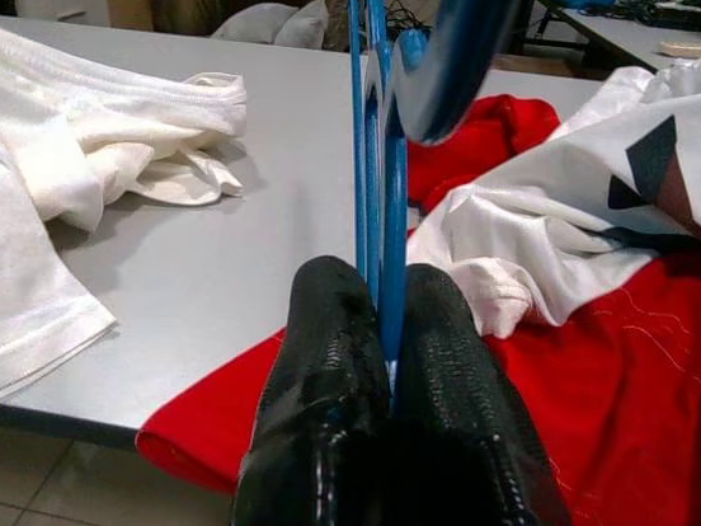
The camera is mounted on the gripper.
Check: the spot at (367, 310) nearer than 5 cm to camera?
Nope.

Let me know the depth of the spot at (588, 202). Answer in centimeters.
Somewhere near 25.7 cm.

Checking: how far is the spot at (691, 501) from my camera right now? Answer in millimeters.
The spot at (691, 501) sits about 186 mm away.

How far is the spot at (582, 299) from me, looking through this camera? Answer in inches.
Looks like 8.9 in.

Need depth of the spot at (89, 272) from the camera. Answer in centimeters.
It's about 28.9 cm away.

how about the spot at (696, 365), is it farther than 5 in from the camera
Yep.

